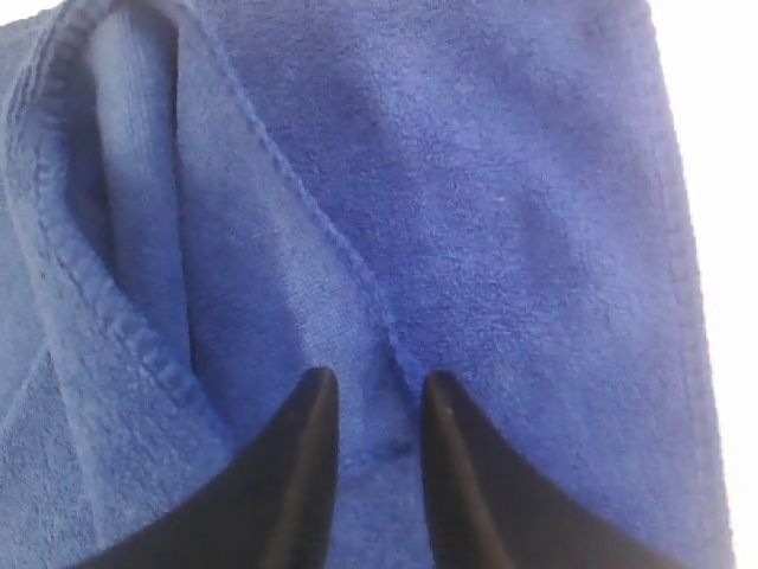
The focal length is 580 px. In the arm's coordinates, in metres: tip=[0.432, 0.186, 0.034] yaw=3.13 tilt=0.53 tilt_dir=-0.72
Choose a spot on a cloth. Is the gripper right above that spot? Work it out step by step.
Cloth: at (256, 192)
Going straight down, the gripper lands at: (394, 403)
Error right in the image ≈ -0.037 m
Error up in the image ≈ 0.048 m
Image right, in the arm's axes = (cos(yaw), sin(yaw)) = (cos(3.13), sin(3.13)) = (-1.000, 0.012)
Image up, in the arm's axes = (-sin(yaw), cos(yaw)) = (-0.012, -1.000)
Move = error right · image right + error up · image up = -0.037 · (-1.000, 0.012) + 0.048 · (-0.012, -1.000) = (0.036, -0.048) m
New position = tip + move = (0.432, 0.186) + (0.036, -0.048) = (0.468, 0.138) m
Distance to move = √(0.036² + (-0.048)²) = 0.060 m
Lined up (within 0.02 m)? 0.060 ≥ 0.02, so no
